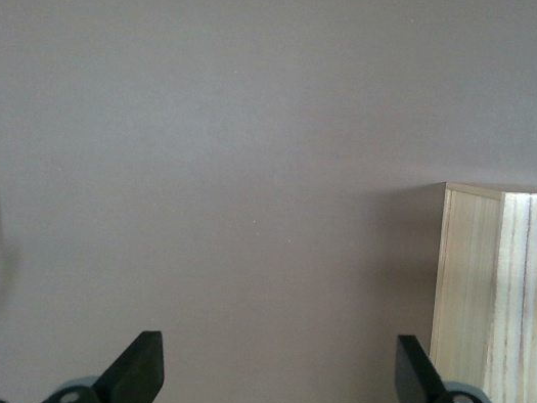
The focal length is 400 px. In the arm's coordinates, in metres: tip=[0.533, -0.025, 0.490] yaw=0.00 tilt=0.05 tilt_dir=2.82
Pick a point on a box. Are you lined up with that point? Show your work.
Box: pixel (533, 295)
Going straight down, the gripper lands at: (314, 224)
Gap right in the picture ≈ 0.251 m
Gap up in the picture ≈ -0.060 m
Picture right, in the arm's axes = (cos(yaw), sin(yaw)) = (cos(0.00), sin(0.00)) = (1.000, 0.000)
Picture up, in the arm's axes = (-sin(yaw), cos(yaw)) = (0.000, 1.000)
Move = gap right × picture right + gap up × picture up = 0.251 × (1.000, 0.000) + (-0.060) × (0.000, 1.000) = (0.251, -0.060) m
Goal = tip + move = (0.533, -0.025) + (0.251, -0.060) = (0.784, -0.085) m
Distance to move = √(0.251² + (-0.060)²) = 0.258 m
Lined up (within 0.02 m)? 0.258 ≥ 0.02, so no
